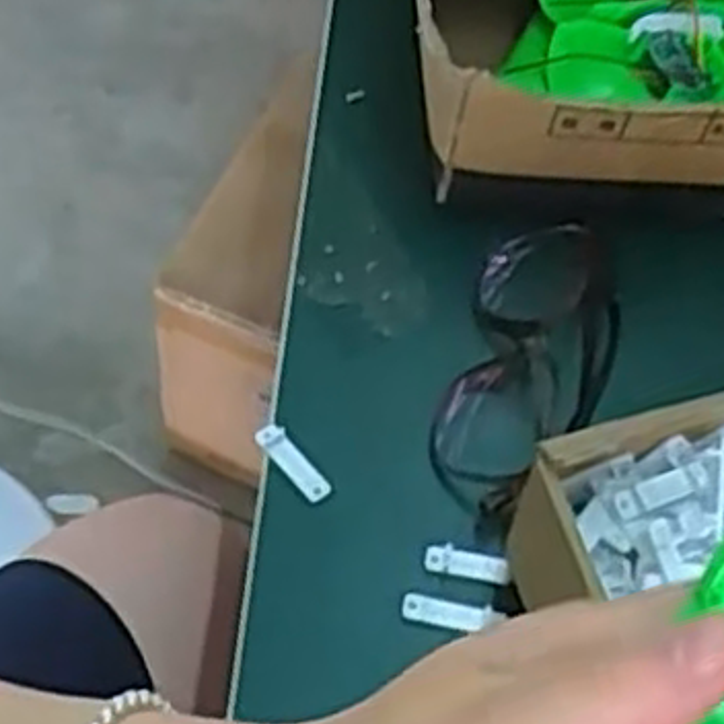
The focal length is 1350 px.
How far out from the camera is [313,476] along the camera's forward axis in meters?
0.514

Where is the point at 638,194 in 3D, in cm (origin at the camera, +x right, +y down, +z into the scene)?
(11.6, -7.0, 56.3)

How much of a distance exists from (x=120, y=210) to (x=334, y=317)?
0.973 metres

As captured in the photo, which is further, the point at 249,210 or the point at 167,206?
the point at 167,206

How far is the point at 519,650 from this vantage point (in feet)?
0.887

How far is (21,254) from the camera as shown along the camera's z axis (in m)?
1.476

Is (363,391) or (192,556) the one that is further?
(192,556)

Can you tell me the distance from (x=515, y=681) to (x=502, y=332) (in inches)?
11.50

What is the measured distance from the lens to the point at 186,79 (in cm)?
159.3

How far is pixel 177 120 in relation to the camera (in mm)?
1537

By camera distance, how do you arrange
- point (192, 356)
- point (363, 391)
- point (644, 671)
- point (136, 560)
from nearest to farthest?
1. point (644, 671)
2. point (363, 391)
3. point (136, 560)
4. point (192, 356)

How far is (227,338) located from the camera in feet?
3.738

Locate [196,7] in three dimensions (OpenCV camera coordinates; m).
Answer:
(-0.207, -0.444, 1.664)

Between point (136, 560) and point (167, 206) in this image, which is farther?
point (167, 206)

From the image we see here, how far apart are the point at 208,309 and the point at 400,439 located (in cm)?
62.4

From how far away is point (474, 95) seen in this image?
0.521 m

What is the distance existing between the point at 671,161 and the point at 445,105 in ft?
0.313

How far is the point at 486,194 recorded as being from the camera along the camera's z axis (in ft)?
1.863

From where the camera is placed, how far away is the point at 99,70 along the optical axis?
5.483 feet

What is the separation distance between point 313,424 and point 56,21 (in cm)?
134.9

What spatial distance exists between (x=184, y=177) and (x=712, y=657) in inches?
50.96

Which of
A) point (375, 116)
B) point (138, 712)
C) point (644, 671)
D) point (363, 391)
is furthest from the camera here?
point (375, 116)

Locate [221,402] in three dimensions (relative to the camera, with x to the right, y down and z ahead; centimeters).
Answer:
(-12.8, 3.6, 122.0)
